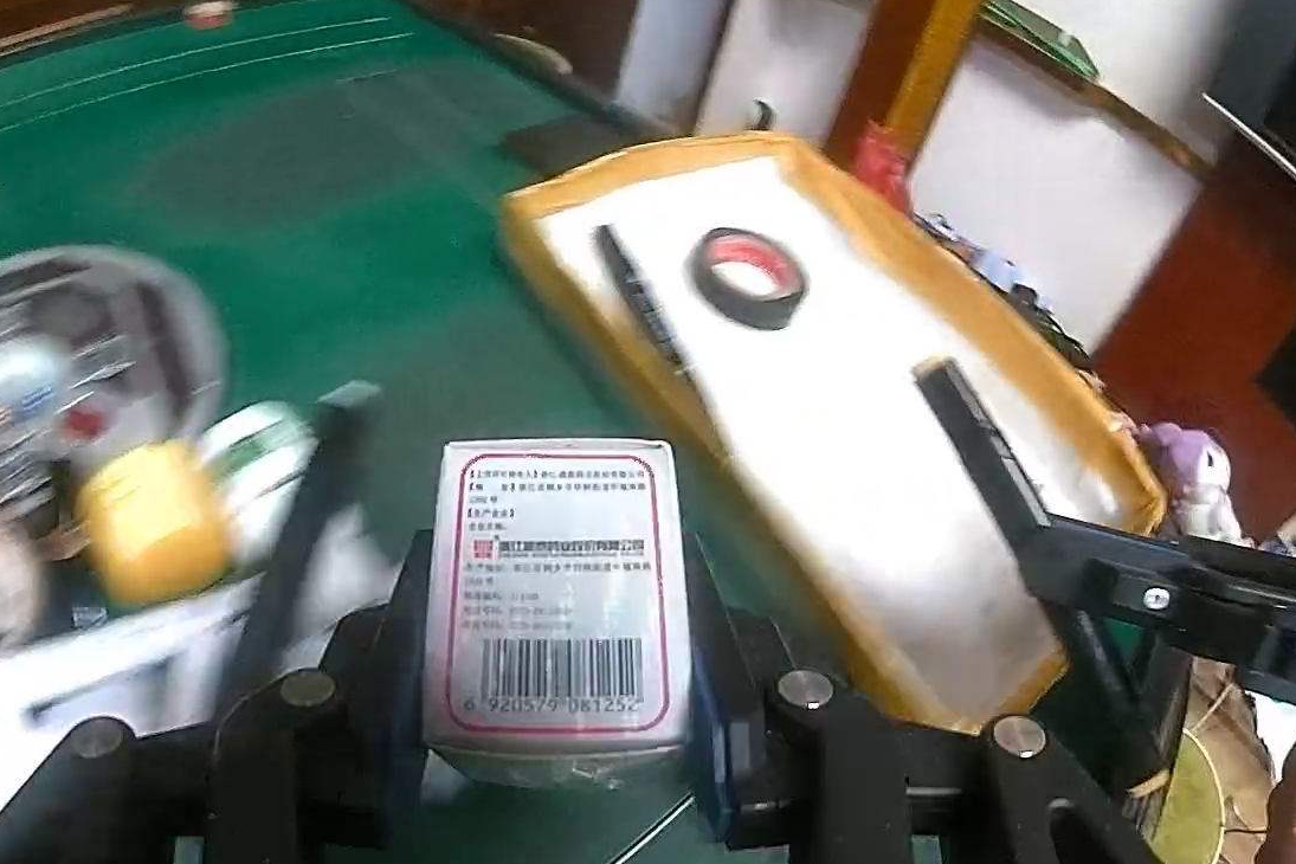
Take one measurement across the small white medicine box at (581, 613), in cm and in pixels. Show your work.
True size ≈ 3.3 cm
Edges: (427, 613), (687, 613)
Apparent size = 687 - 427 = 260 px
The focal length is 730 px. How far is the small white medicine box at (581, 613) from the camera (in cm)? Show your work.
Distance = focal length * true size / apparent size = 730 * 3.3 / 260 = 9.3 cm
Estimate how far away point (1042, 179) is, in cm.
105.0
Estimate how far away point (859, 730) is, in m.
0.068
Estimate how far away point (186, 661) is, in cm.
16.5
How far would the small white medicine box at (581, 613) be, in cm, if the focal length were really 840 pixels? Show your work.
Distance = focal length * true size / apparent size = 840 * 3.3 / 260 = 10.7 cm
